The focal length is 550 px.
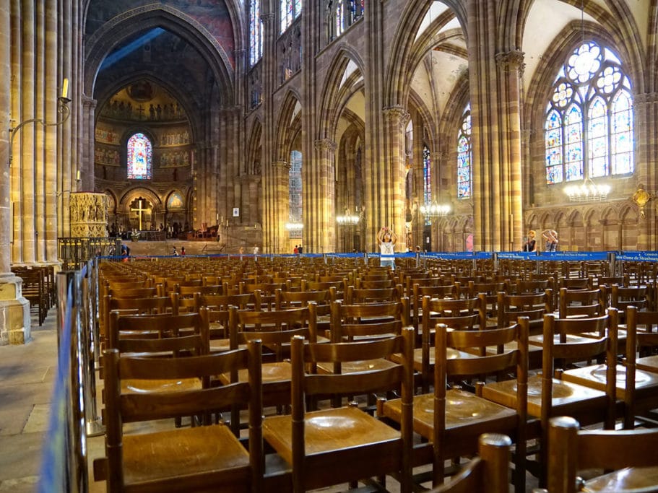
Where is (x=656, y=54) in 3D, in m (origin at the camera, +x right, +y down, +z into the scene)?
(13.68, -8.03, 23.12)

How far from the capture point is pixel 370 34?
25.1 m

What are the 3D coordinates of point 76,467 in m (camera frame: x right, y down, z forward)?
(-1.13, 0.99, 2.44)

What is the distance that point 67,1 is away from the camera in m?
20.2

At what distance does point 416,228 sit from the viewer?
125 ft

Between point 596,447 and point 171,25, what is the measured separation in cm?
4436

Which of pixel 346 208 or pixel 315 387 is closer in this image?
pixel 315 387

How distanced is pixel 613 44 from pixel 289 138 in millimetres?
19794

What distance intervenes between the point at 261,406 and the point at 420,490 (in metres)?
1.26

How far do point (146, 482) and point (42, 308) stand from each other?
372 inches

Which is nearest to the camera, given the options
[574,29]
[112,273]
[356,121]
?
[112,273]

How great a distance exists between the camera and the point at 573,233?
2784 cm

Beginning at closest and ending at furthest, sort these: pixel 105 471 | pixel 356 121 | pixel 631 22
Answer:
pixel 105 471
pixel 631 22
pixel 356 121

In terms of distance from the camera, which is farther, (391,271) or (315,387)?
(391,271)

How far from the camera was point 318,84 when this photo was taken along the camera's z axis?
30.5 m

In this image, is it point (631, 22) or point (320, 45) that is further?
point (320, 45)

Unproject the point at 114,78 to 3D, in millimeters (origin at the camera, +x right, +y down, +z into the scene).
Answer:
(-18865, -14799, 48161)

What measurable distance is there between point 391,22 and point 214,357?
24.0m

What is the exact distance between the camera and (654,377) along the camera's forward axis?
3.64 m

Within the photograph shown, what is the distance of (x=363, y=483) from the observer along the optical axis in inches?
134

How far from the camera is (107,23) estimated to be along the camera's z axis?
38.1 m

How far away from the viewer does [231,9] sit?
136 feet

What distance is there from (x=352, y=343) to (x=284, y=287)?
4.82 meters
